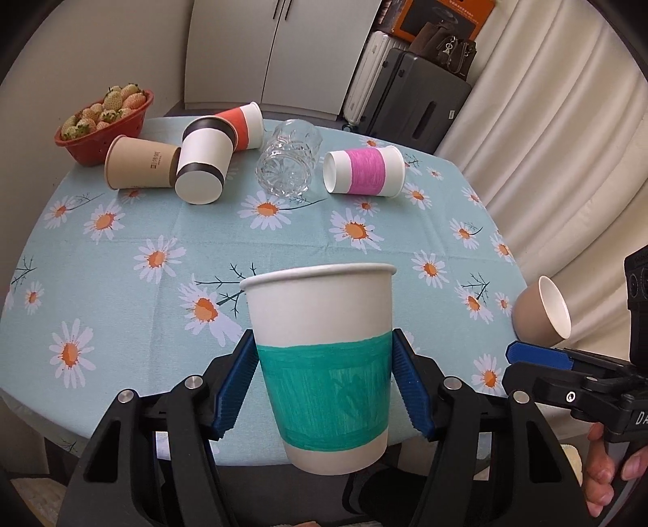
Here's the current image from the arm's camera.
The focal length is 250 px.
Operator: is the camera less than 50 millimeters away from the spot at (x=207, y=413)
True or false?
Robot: false
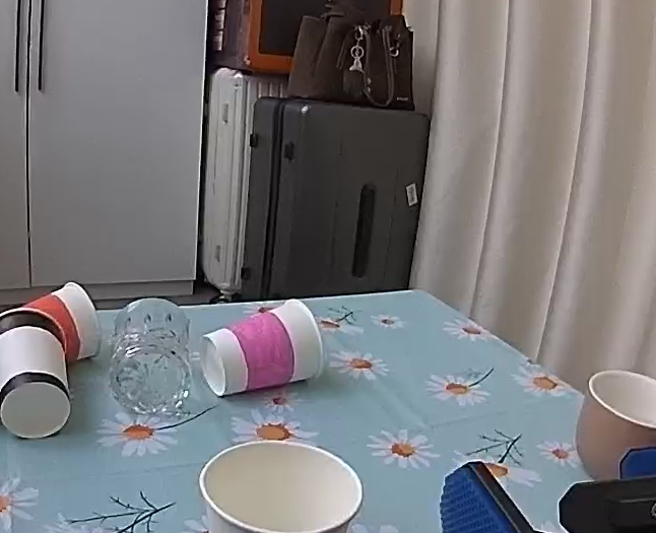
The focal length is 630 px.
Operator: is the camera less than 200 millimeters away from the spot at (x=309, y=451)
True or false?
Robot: false
